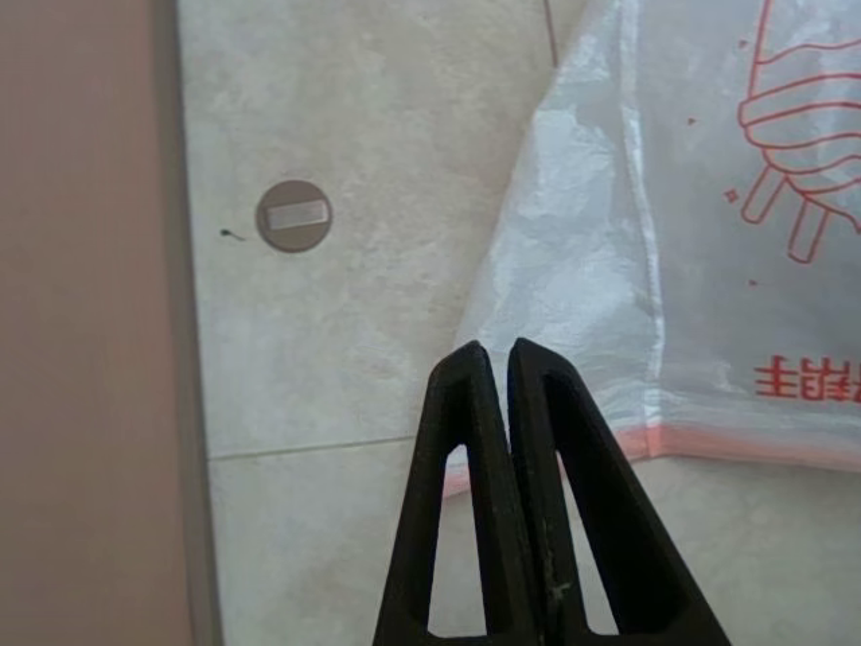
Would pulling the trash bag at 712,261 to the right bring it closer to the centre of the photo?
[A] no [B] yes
A

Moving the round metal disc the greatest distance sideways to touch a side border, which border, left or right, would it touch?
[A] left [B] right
B

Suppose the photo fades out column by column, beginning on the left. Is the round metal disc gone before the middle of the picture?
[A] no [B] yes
B

